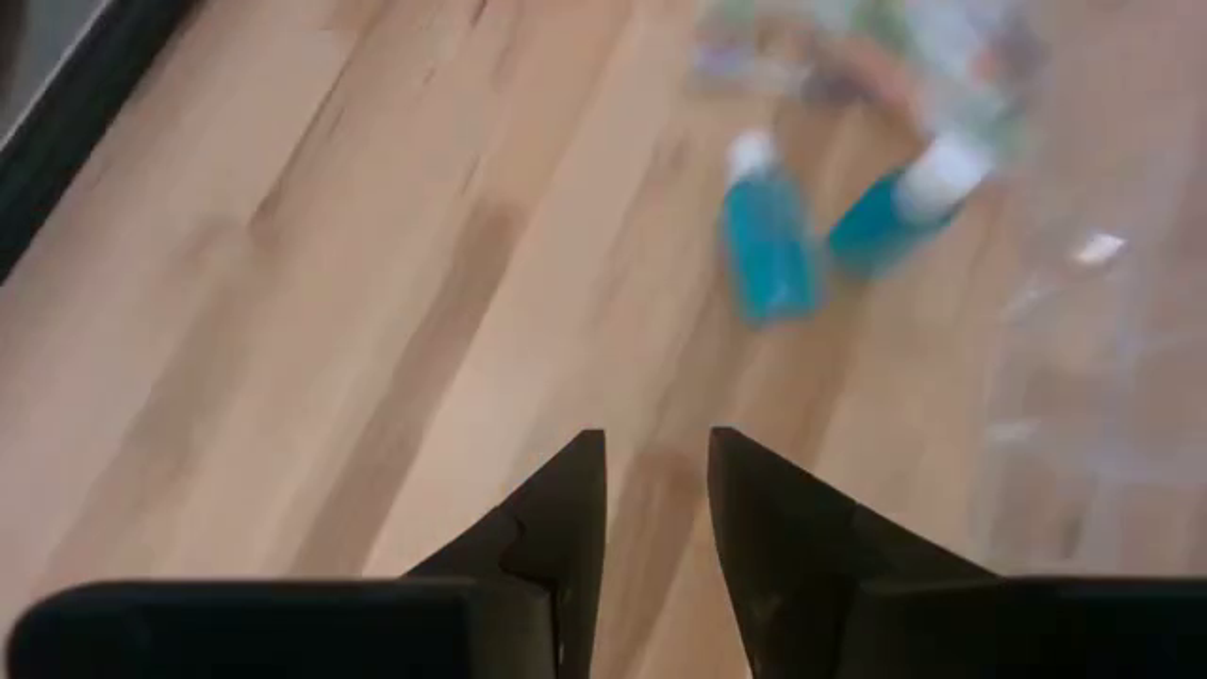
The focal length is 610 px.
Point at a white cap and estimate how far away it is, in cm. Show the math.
Location: (953, 166)
Endpoints: (923, 157), (964, 198)
Size in the image = sqrt((964 - 923)^2 + (198 - 157)^2) = 58 px
Physical size ≈ 2.2 cm
Depth = focal length * physical size / size in the image = 610 * 2.2 / 58 = 23.1 cm
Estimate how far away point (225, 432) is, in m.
0.286
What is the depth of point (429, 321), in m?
0.300
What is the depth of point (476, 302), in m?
0.303
